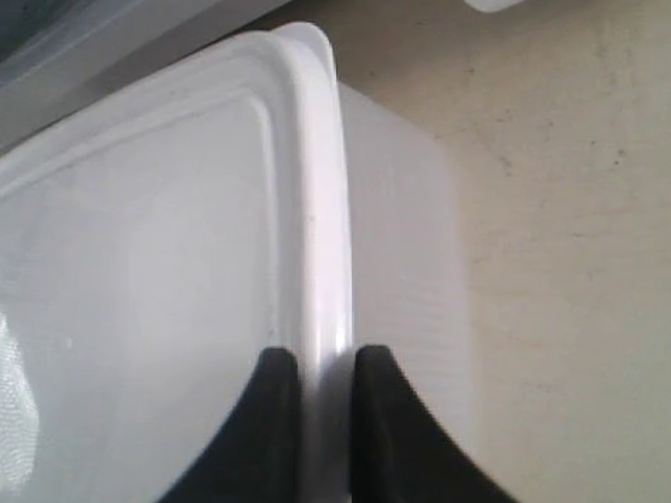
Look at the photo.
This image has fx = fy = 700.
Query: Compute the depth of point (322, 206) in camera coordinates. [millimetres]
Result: 130 mm
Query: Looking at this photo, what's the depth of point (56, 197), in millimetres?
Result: 215 mm
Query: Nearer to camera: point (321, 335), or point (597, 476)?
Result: Point (321, 335)
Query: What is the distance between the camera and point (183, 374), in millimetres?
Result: 157 mm
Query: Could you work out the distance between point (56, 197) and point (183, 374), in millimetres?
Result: 90 mm
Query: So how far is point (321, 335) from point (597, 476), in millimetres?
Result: 69 mm
